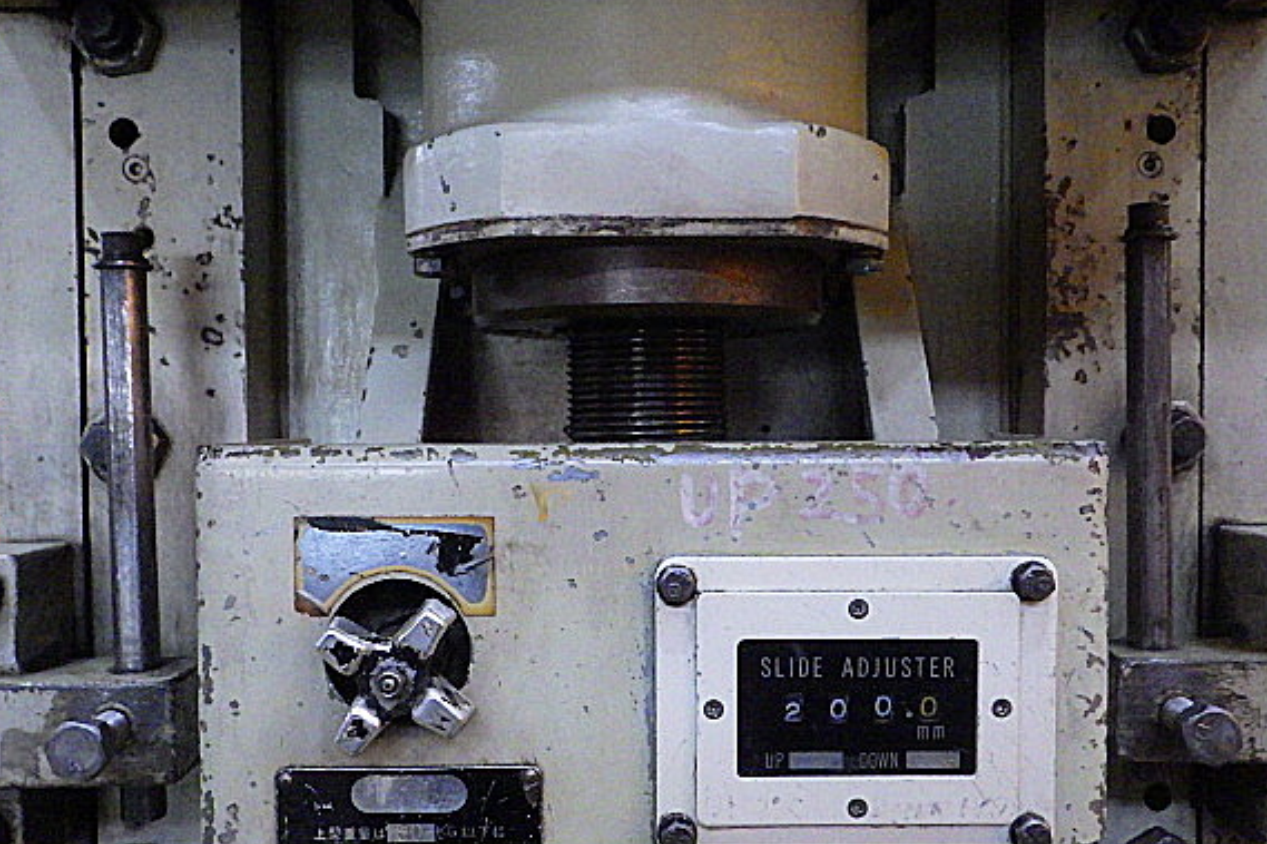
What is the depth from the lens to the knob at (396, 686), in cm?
44.9
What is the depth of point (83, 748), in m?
0.432
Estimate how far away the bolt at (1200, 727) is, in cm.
44.3
